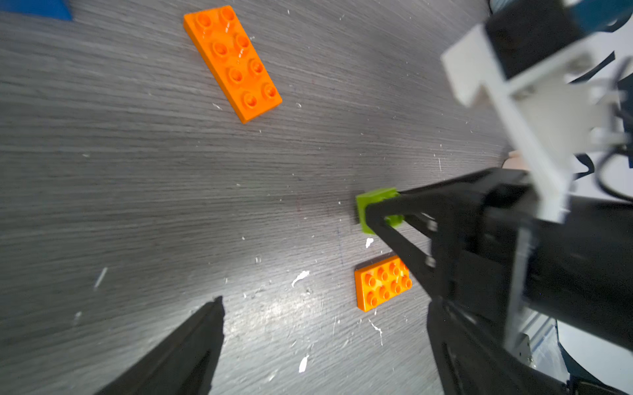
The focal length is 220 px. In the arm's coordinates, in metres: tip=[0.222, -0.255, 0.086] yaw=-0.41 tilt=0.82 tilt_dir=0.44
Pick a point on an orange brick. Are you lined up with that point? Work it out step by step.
Orange brick: at (382, 282)
Spot straight below the gripper: (263, 278)
Offset right in the picture ~ 0.110 m
Offset up in the picture ~ -0.017 m
Picture right, in the arm's axes = (cos(yaw), sin(yaw)) = (cos(-0.41), sin(-0.41)) = (0.917, -0.399)
Picture up, in the arm's axes = (-sin(yaw), cos(yaw)) = (0.399, 0.917)
Move = offset right * picture right + offset up * picture up = 0.110 * (0.917, -0.399) + (-0.017) * (0.399, 0.917) = (0.094, -0.059) m
New position = tip + move = (0.222, -0.255) + (0.094, -0.059) = (0.316, -0.314) m
Distance to move = sqrt(0.094**2 + (-0.059)**2) = 0.111 m
Lined up (within 0.02 m)? 0.111 >= 0.02, so no
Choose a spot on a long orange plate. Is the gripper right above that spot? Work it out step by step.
Long orange plate: at (233, 62)
Spot straight below the gripper: (263, 278)
Offset right in the picture ~ -0.028 m
Offset up in the picture ~ 0.132 m
Picture right, in the arm's axes = (cos(yaw), sin(yaw)) = (cos(-0.41), sin(-0.41)) = (0.917, -0.399)
Picture up, in the arm's axes = (-sin(yaw), cos(yaw)) = (0.399, 0.917)
Move = offset right * picture right + offset up * picture up = -0.028 * (0.917, -0.399) + 0.132 * (0.399, 0.917) = (0.027, 0.132) m
New position = tip + move = (0.222, -0.255) + (0.027, 0.132) = (0.249, -0.123) m
Distance to move = sqrt(0.027**2 + 0.132**2) = 0.135 m
Lined up (within 0.02 m)? 0.135 >= 0.02, so no
